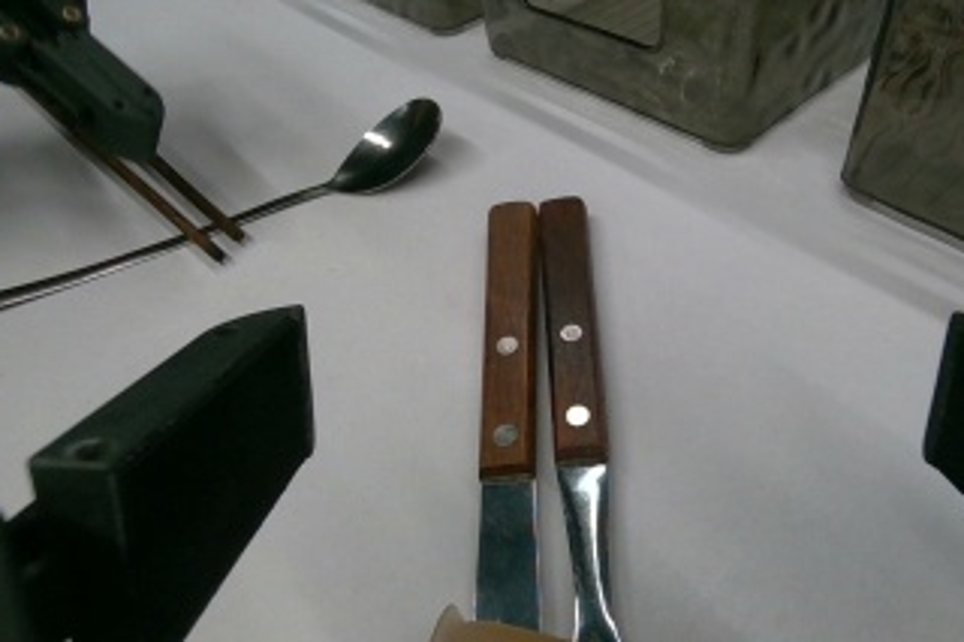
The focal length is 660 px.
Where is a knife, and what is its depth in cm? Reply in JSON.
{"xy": [510, 423], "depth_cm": 16.0}
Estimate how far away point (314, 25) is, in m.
0.376
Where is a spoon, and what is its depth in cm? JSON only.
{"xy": [390, 152], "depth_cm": 24.6}
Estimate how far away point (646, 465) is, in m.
0.159
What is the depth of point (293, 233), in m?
0.240
